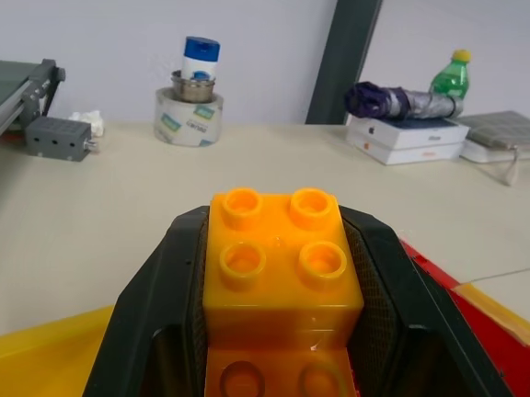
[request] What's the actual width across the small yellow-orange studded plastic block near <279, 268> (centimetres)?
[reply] 3.0
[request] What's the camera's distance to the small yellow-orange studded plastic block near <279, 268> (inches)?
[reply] 2.9
